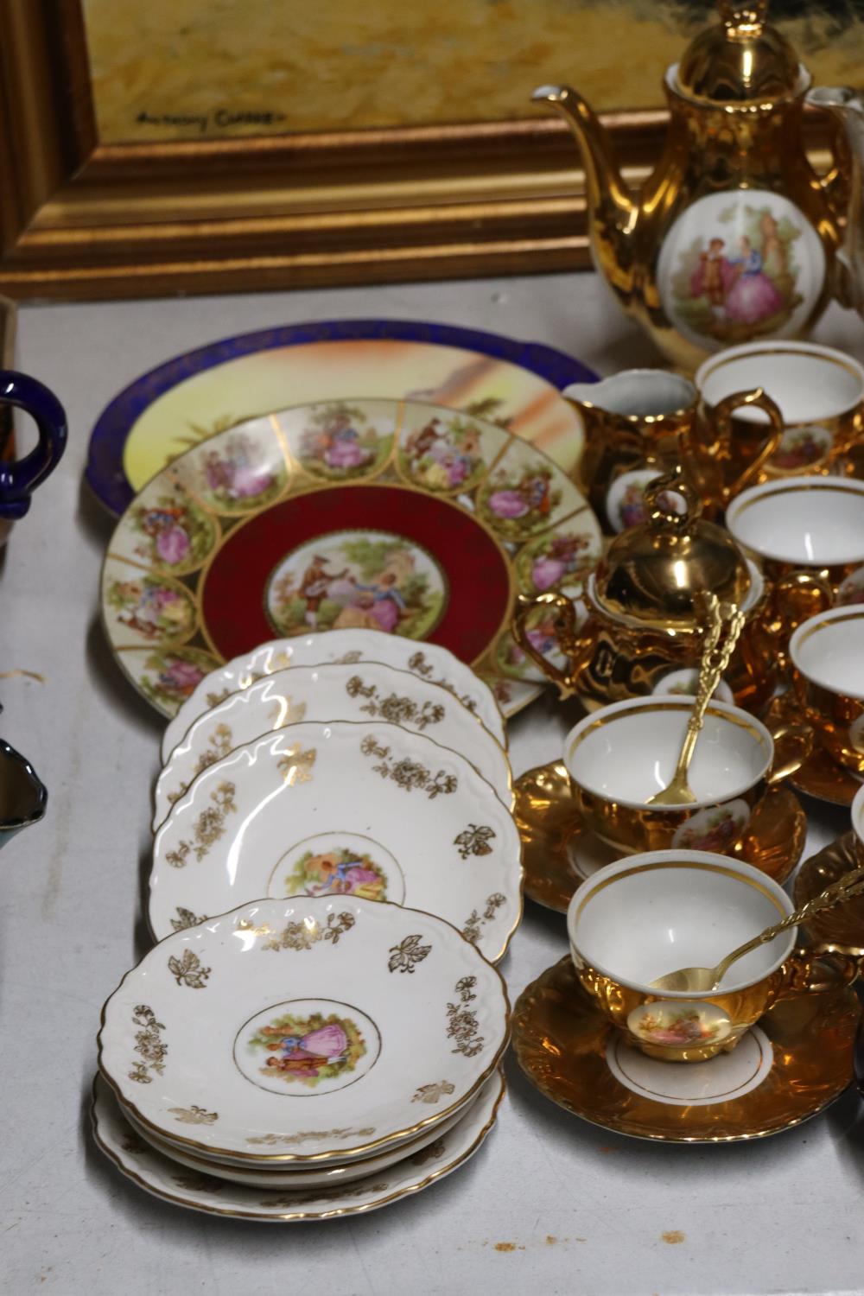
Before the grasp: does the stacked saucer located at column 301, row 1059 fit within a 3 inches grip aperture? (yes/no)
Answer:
No.
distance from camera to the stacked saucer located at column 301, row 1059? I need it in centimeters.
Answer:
87.5 centimeters.
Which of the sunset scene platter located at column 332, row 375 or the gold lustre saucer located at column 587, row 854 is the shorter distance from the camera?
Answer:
The gold lustre saucer.
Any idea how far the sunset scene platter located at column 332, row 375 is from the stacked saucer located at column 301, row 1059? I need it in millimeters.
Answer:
484 millimeters.
